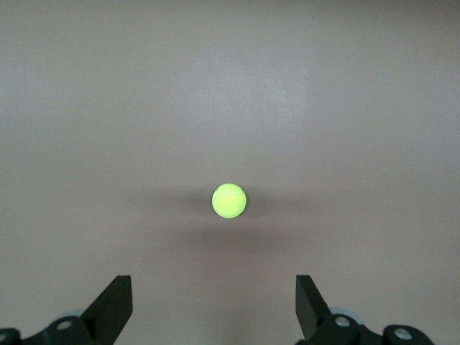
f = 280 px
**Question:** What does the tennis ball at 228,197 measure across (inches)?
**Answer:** About 2.2 inches.

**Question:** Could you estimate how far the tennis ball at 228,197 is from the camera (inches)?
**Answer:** About 17.9 inches.

